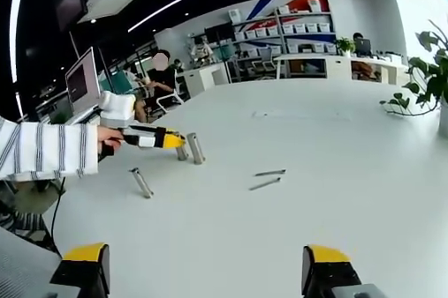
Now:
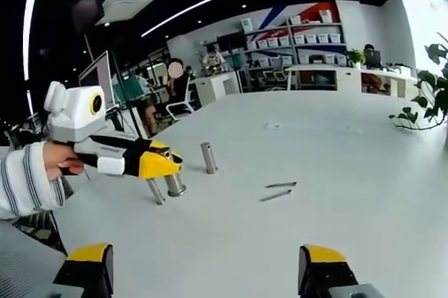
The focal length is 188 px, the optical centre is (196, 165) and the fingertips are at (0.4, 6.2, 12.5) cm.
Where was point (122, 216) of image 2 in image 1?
[112, 212]
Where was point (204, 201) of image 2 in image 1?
[193, 192]
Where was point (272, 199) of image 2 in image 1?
[261, 187]
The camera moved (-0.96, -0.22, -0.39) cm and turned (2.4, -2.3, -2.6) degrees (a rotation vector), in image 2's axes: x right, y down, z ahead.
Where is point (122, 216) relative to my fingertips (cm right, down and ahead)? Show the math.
In image 1: (112, 212)
Lens distortion: too large to triangulate
Depth ≈ 34.2 cm
Right of the camera ≈ -14.8 cm
Down from the camera ≈ 10.1 cm
Offset = (right, down, depth) - fingertips = (-14.8, 10.1, 34.2) - (0.4, 6.2, 12.5) = (-15.2, 3.9, 21.7) cm
If I closed now, would that point be between the fingertips? no
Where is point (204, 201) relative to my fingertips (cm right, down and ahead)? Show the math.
In image 1: (193, 192)
Lens distortion: small
Corrected for the turn = (193, 192) rotated by (-2.4, 2.3, 2.6) degrees = (199, 200)
Disparity in x = 199 - 204 = -5 px, too small to triangulate
Depth ≈ 32.2 cm
Right of the camera = (x - centre x) · depth / focal length = (204 - 196) · 32.2 / 188 = 1.4 cm
Down from the camera = (y - centre y) · depth / focal length = (201 - 165) · 32.2 / 188 = 6.2 cm
Offset = (right, down, depth) - fingertips = (1.4, 6.2, 32.2) - (0.4, 6.2, 12.5) = (1.0, 0.0, 19.7) cm
If I closed now, would that point be between the fingertips? no
